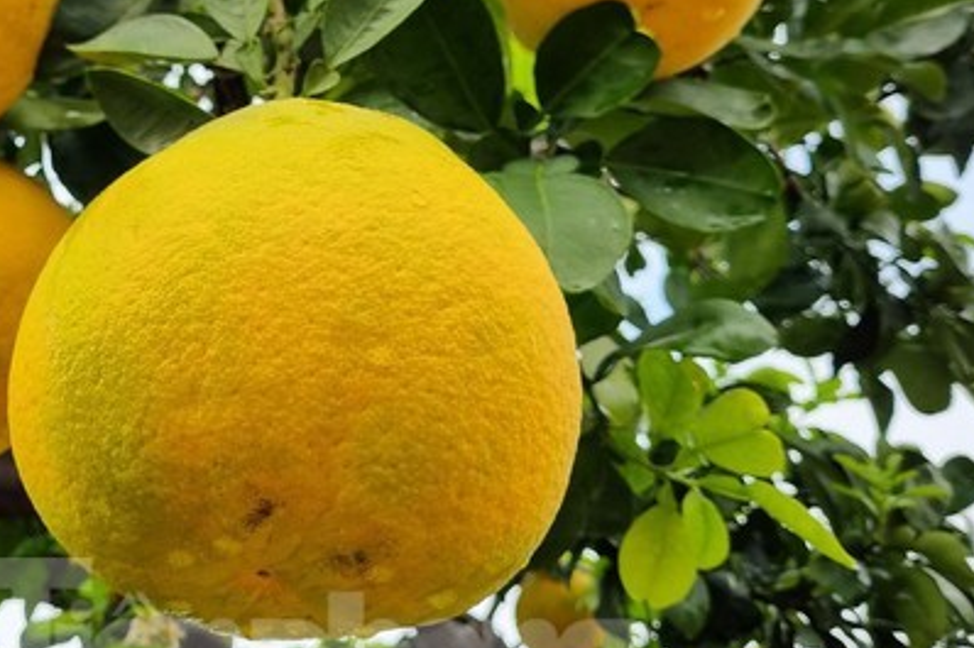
How far does the camera sit from the yellow pomelo seen at (299, 380)? A rough figure will do. Reply in plain English. Looks like 58 cm.
Determine the physical width of the yellow pomelo seen at (299, 380). A rough figure will do. Reply in plain English. About 15 cm, judging by the image.
